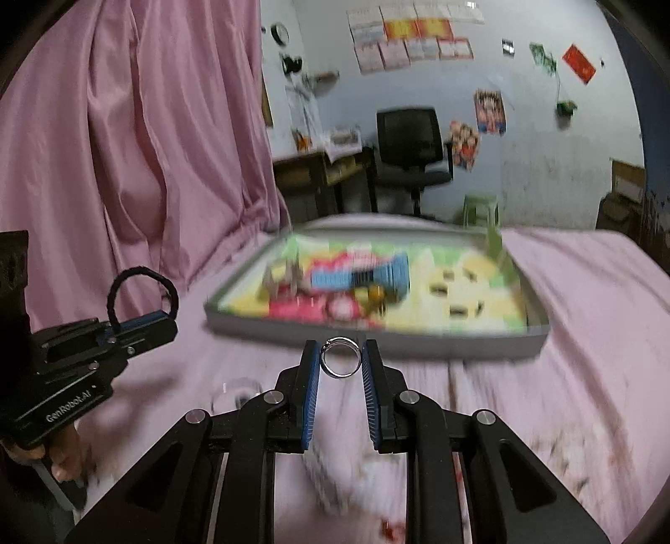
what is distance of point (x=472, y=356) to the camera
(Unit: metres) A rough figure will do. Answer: 0.19 m
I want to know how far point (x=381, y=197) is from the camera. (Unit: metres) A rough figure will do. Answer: 2.04 m
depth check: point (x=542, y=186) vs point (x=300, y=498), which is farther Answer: point (x=542, y=186)
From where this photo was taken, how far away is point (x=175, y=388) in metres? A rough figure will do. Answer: 0.18 m
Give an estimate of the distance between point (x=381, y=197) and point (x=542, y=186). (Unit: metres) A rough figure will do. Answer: 1.42 m
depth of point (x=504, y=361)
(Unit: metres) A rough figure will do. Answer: 0.18 m
